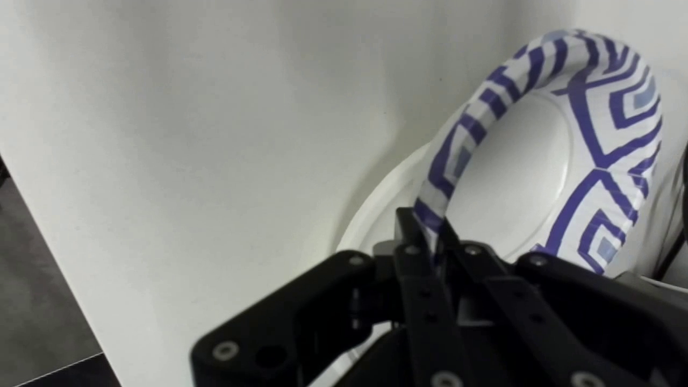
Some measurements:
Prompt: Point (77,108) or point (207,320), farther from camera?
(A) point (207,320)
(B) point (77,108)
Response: (A) point (207,320)

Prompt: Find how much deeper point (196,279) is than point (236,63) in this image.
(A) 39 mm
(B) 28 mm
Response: (B) 28 mm

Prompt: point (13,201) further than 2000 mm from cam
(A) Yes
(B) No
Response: (B) No

